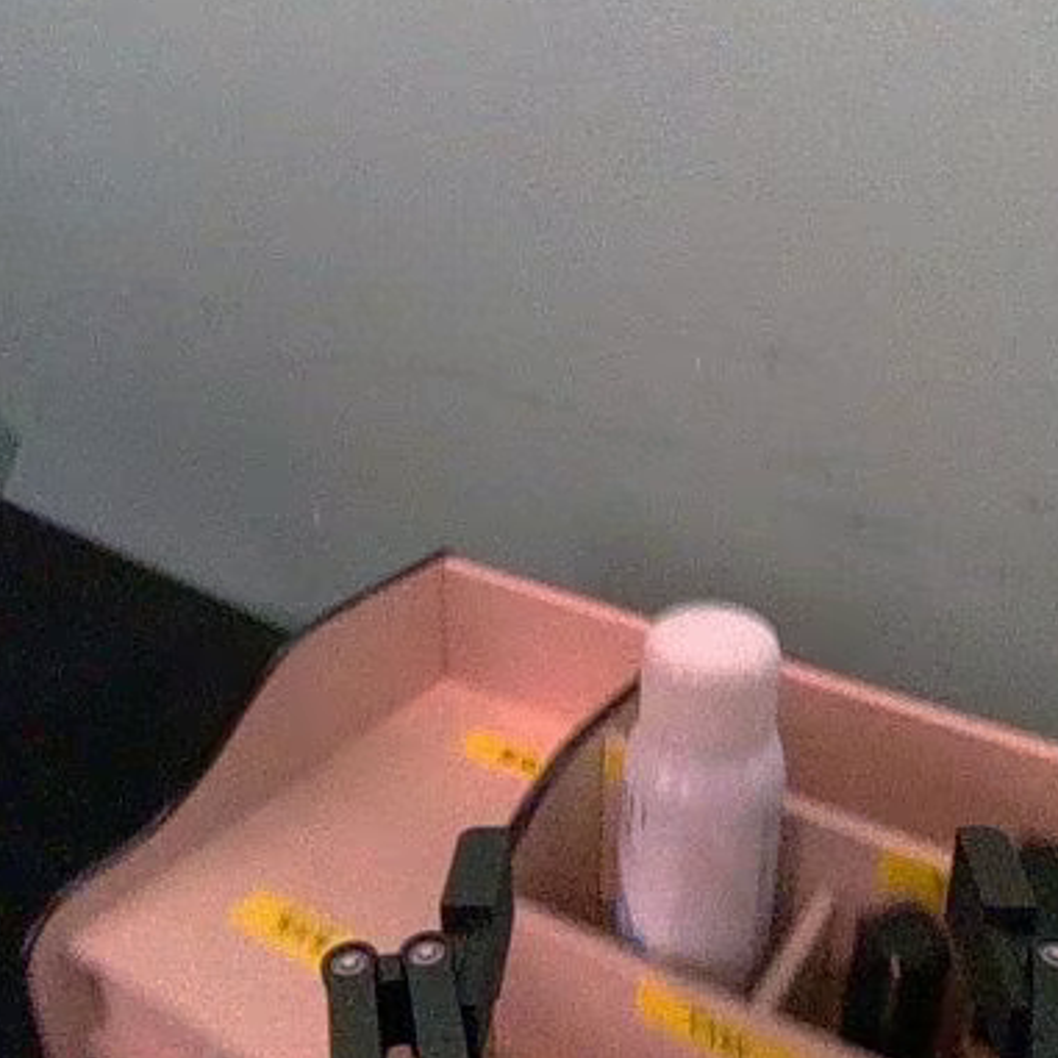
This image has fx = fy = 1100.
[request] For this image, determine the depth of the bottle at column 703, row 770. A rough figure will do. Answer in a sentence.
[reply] The bottle at column 703, row 770 has a depth from the camera of 27 centimeters.
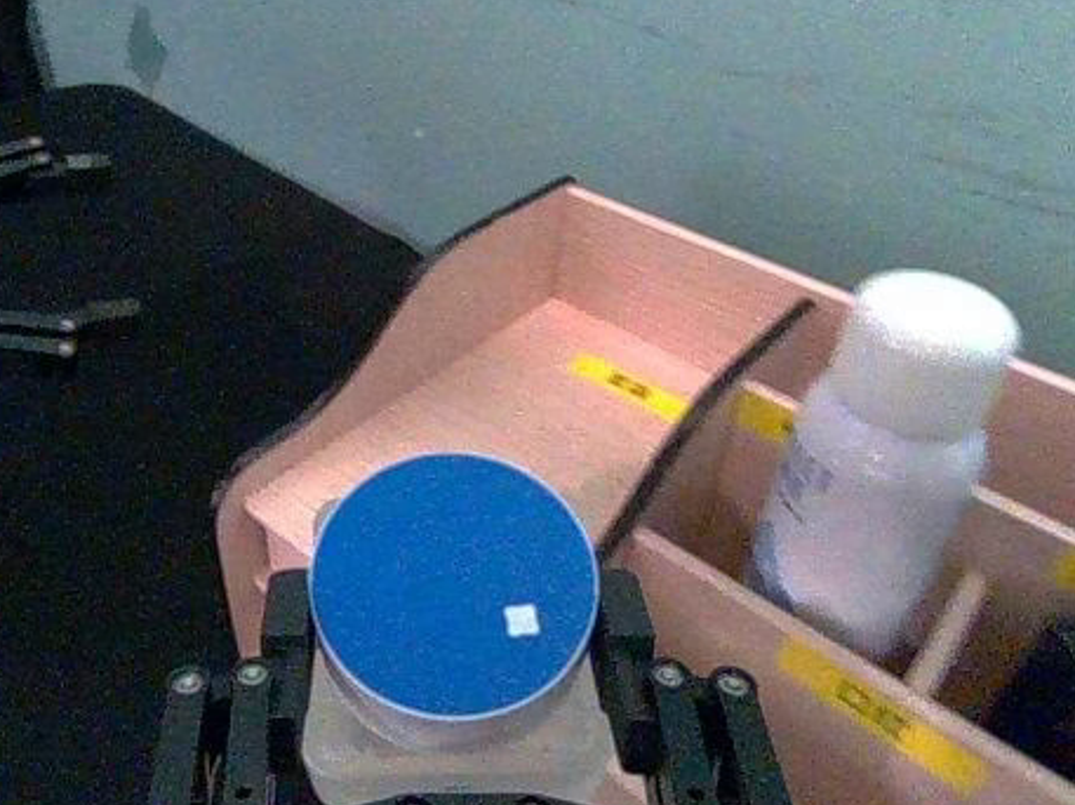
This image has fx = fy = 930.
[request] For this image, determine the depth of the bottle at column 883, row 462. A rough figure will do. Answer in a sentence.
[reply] The bottle at column 883, row 462 has a depth from the camera of 22 centimeters.
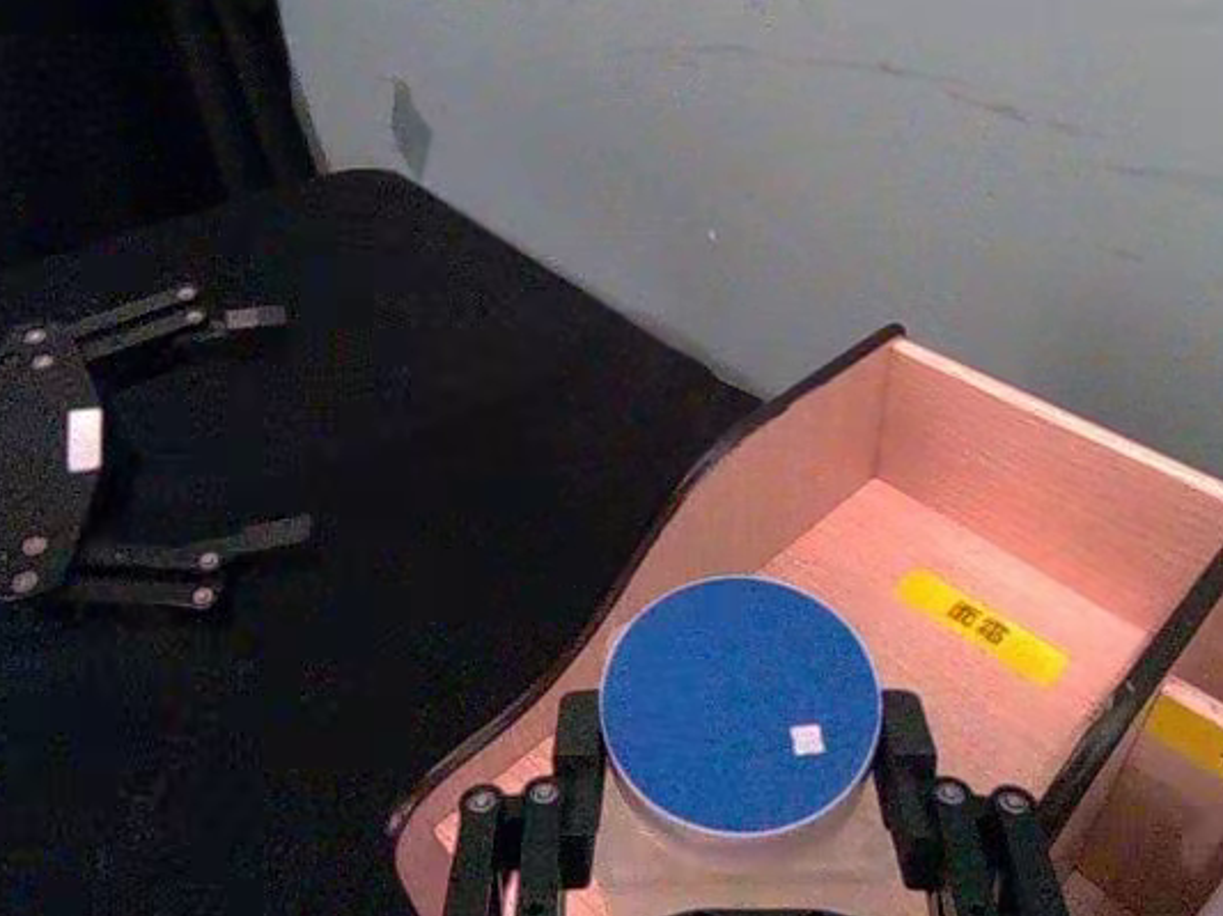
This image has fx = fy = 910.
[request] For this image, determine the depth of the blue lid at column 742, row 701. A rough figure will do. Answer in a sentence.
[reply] The blue lid at column 742, row 701 has a depth from the camera of 14 centimeters.
